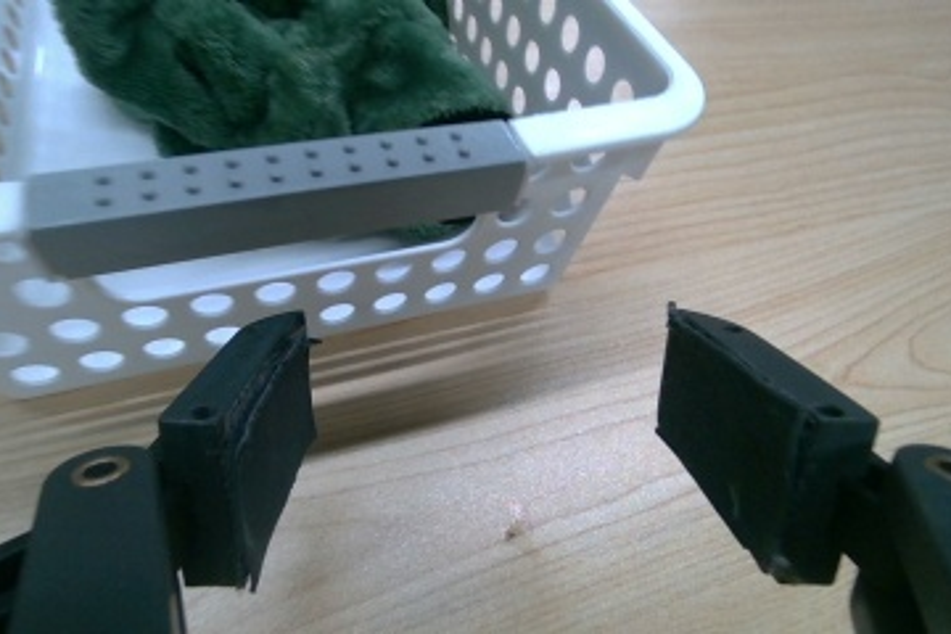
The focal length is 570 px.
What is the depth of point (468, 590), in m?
0.128
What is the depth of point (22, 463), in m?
0.133
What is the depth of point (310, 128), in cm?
14.7
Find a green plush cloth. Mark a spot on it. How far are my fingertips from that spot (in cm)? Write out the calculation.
Where the fingertips would meet: pixel (480, 350), depth ≈ 11.2 cm
Green plush cloth: pixel (246, 72), depth ≈ 13.8 cm
Ahead = object depth - fingertip depth = 13.8 - 11.2 = 2.6 cm
Right of the fingertips ≈ -5.4 cm
Down from the fingertips ≈ -6.5 cm
Total distance = sqrt(ahead^2 + right^2 + down^2) = sqrt(2.6^2 + (-5.4)^2 + (-6.5)^2) = 8.8 cm
